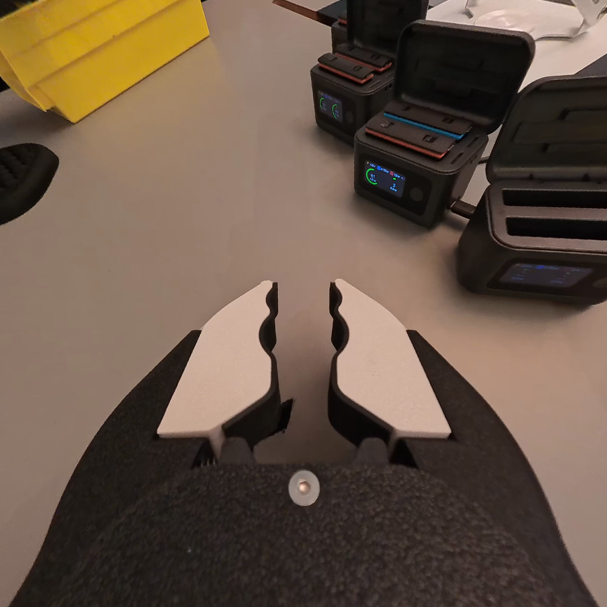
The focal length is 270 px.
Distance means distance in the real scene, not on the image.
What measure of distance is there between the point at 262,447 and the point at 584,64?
42.8 cm

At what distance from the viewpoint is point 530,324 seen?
0.155 m

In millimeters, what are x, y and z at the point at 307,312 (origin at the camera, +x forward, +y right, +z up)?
(181, 2, -6)

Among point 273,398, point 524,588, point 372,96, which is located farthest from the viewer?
point 372,96

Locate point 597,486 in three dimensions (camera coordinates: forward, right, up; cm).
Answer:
(11.9, 13.1, -8.2)

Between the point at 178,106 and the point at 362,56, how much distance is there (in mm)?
255

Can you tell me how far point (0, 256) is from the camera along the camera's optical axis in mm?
262

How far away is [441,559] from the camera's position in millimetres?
42

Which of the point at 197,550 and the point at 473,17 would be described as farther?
the point at 473,17

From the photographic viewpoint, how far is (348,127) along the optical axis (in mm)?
236

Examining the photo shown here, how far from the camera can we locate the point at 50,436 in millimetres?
170

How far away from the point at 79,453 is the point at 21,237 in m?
0.244

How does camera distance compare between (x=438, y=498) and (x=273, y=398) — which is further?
(x=273, y=398)

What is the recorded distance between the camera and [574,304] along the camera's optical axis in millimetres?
156

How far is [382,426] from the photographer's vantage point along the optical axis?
64 mm

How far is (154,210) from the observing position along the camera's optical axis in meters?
0.257

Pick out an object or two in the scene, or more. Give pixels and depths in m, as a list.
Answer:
- grey table (199, 204): 0.250 m
- yellow bin (100, 53): 0.350 m

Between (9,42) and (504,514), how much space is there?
542 millimetres
